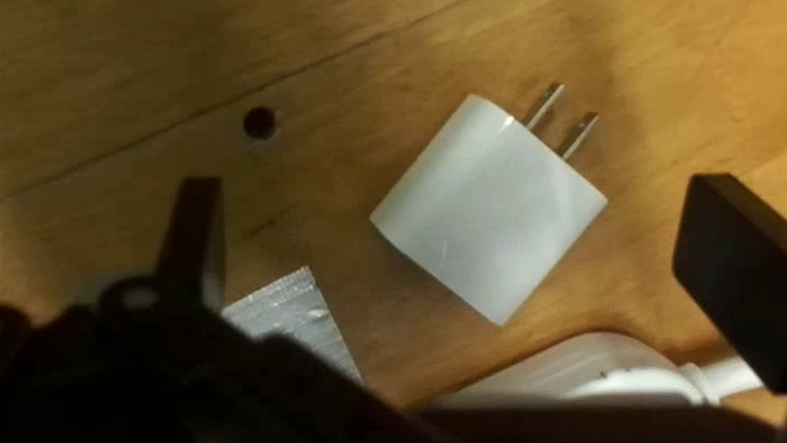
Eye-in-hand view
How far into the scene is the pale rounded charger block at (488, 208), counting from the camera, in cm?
Estimated at 22.5 cm.
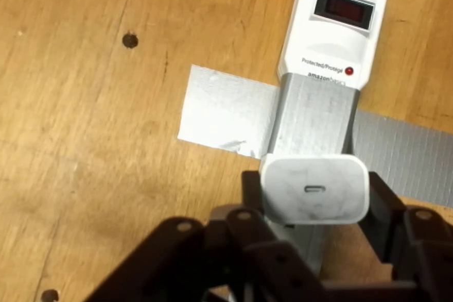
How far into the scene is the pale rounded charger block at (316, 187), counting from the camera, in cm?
Estimated at 15.0 cm.
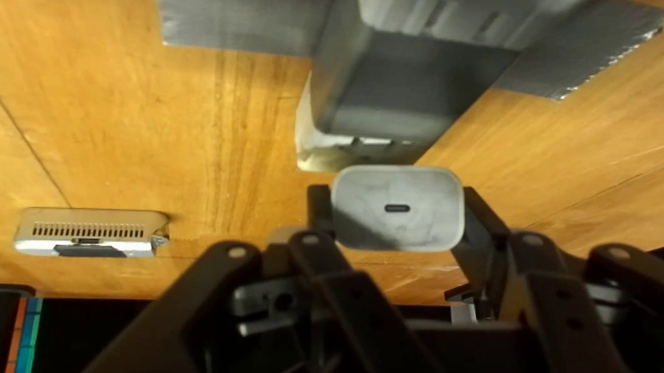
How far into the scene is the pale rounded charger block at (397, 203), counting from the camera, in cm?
Estimated at 14.7 cm.
